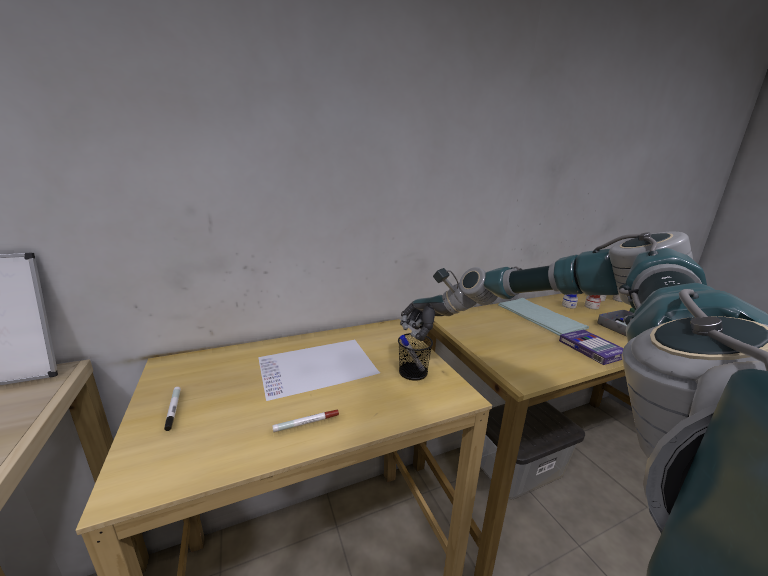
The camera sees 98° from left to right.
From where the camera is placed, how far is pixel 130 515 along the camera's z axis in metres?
0.533

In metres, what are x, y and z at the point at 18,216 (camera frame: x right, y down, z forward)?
(-0.820, -0.160, 0.752)

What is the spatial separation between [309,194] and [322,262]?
0.211 m

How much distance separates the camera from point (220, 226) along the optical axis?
3.016 feet

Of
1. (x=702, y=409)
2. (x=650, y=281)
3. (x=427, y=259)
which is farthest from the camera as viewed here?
(x=427, y=259)

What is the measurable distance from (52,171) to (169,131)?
10.23 inches

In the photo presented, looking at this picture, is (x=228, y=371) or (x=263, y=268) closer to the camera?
(x=228, y=371)

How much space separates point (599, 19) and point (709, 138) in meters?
0.977

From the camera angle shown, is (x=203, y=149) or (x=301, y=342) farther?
(x=301, y=342)

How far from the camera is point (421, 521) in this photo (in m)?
1.294

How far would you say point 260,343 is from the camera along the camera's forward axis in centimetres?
105.1

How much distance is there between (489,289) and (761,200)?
2025 mm

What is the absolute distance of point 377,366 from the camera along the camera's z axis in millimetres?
949

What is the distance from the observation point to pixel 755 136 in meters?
1.709

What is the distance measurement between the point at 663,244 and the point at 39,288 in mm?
1238

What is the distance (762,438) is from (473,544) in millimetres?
1409

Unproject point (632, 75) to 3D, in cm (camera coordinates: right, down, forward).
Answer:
(98.0, -83.8, 132.3)

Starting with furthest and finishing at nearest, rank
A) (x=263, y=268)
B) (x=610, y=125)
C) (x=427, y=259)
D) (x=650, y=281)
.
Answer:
(x=610, y=125) → (x=427, y=259) → (x=263, y=268) → (x=650, y=281)

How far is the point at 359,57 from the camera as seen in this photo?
0.921m

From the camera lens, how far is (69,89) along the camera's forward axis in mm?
720

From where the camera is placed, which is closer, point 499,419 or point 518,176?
point 518,176

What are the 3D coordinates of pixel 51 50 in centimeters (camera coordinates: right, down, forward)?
(-68.6, -49.0, 69.2)

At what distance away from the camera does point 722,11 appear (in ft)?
4.605
